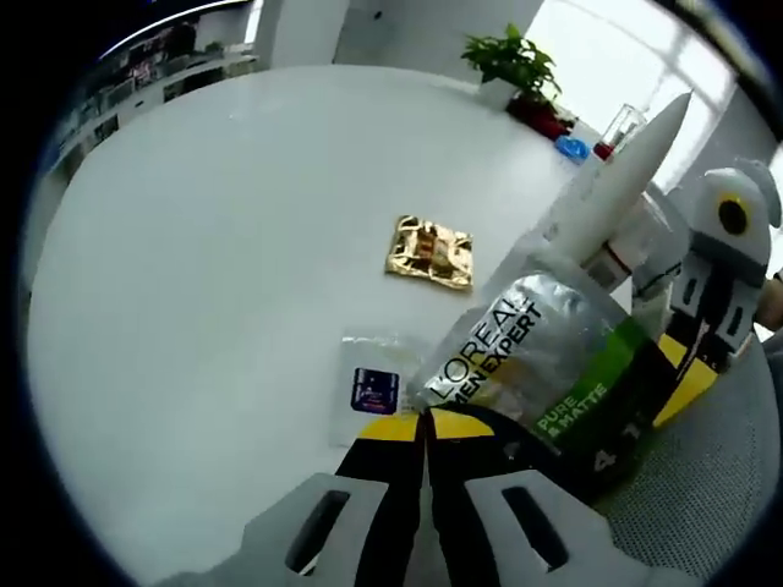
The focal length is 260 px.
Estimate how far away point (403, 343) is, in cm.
14.1
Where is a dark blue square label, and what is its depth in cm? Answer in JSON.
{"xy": [376, 388], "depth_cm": 12.4}
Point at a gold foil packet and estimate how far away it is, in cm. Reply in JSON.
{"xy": [431, 251], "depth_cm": 18.6}
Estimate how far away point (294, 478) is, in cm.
8.8
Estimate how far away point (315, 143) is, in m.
0.238
